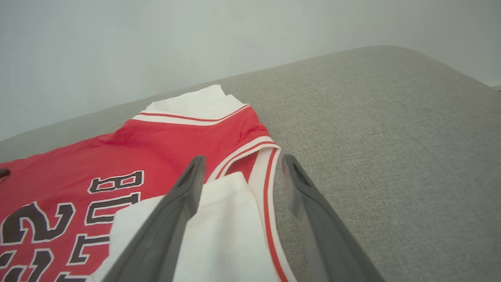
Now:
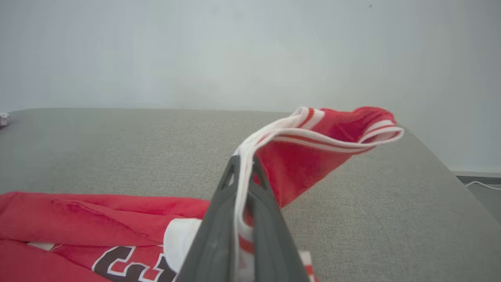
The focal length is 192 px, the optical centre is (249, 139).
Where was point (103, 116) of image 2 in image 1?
[77, 119]
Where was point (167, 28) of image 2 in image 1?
[122, 6]
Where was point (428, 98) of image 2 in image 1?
[425, 17]
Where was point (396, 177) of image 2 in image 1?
[420, 93]
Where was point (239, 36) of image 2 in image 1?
out of view
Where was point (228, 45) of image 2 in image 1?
[194, 8]
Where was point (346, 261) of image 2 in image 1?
[395, 193]
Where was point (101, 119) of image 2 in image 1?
[76, 122]
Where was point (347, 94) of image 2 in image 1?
[337, 33]
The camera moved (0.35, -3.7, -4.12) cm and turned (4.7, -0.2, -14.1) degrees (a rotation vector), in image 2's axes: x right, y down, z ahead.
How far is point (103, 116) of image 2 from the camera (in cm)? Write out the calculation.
Match in image 1: (77, 119)
Lens distortion: small
Corrected for the turn = (77, 119) rotated by (-4.7, 0.2, 14.1) degrees = (89, 94)
Shift in y = 94 - 116 = -22 px
Pixels from centre = 94 - 139 = -45 px
Depth = (focal length * move down - pixels from centre * move ahead) / shift = (192 * (-3.7) - (-45) * (-4.12)) / (-22) = (-710.4 - 185.4) / (-22) = -895.8 / (-22) = 40.7 cm
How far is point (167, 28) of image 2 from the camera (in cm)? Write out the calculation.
Match in image 1: (122, 6)
Lens distortion: too large to triangulate
Depth ≈ 47.0 cm
